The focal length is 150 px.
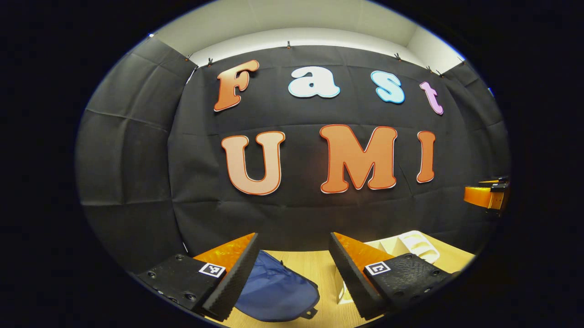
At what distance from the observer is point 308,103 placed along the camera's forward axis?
69.2cm

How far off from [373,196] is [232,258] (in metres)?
0.735

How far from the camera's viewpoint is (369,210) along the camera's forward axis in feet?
2.144

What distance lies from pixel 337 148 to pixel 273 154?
1.044 feet

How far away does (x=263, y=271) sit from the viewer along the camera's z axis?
40.9 cm

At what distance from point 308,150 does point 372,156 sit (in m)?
0.330

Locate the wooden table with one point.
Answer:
(319, 269)

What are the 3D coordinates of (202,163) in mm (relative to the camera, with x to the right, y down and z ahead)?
(-547, -21, 778)

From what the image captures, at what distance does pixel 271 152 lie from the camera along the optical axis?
73.1 centimetres

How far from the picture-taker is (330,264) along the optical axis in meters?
0.581

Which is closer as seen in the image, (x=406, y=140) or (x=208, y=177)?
(x=406, y=140)

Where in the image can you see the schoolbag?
(273,292)

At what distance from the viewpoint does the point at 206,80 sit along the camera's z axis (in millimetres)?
792

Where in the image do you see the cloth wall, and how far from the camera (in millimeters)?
(292,214), 720 millimeters

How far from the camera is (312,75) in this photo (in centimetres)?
69.2

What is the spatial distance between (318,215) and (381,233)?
0.415m

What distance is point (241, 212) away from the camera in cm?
75.2

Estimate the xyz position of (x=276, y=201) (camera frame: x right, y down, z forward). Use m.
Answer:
(-0.076, 0.202, 0.732)
